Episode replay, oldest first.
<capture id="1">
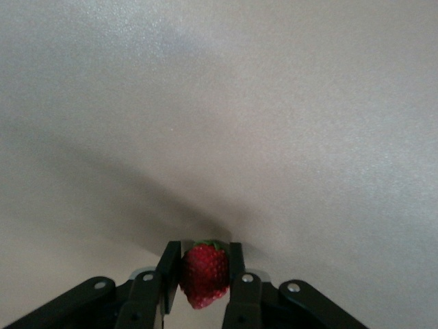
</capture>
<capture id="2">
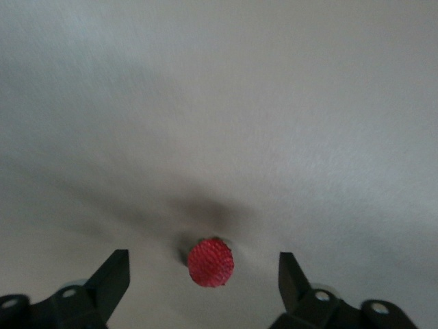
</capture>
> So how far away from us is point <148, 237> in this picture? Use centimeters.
18.2
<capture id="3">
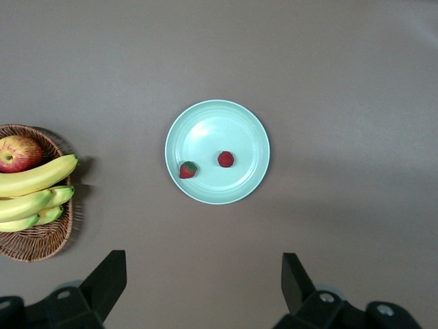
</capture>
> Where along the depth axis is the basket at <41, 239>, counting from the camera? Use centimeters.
56.1
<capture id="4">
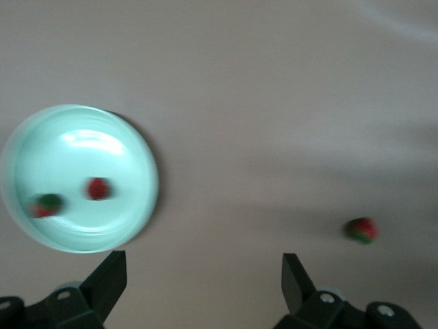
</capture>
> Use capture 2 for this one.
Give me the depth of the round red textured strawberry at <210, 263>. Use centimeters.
16.2
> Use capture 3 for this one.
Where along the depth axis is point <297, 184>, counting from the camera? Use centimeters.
52.6
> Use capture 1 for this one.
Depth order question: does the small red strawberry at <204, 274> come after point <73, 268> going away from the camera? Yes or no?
No.
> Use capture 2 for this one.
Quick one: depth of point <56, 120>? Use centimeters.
16.8
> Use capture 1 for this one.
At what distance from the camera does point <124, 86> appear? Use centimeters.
14.4
